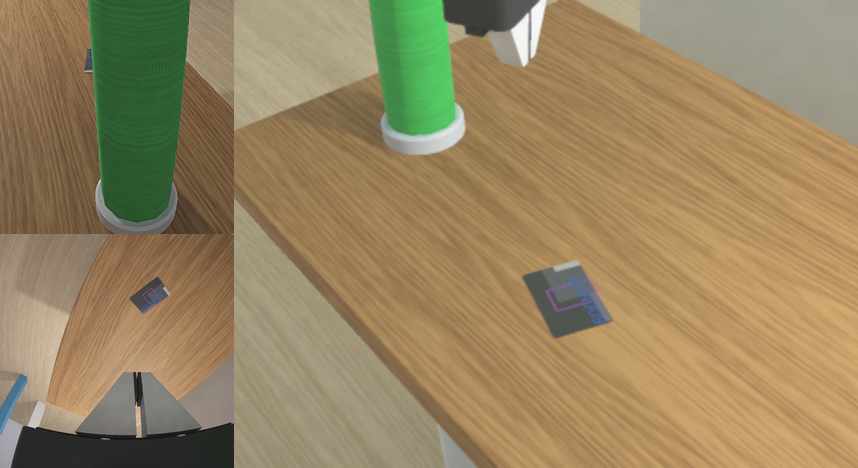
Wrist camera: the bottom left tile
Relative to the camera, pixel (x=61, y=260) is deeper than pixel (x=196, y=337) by 39.7 centimeters.
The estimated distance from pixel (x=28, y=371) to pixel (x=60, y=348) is 141.0 centimeters.
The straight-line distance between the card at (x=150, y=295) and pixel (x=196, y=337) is 18.7 centimeters.
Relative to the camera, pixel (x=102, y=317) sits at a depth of 35.3 centimeters.
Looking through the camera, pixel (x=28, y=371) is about 147.8 centimeters away.
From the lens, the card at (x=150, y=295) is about 30.8 centimeters away.
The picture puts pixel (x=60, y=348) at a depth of 42.6 centimeters.
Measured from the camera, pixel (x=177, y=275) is 27.0 centimeters away.
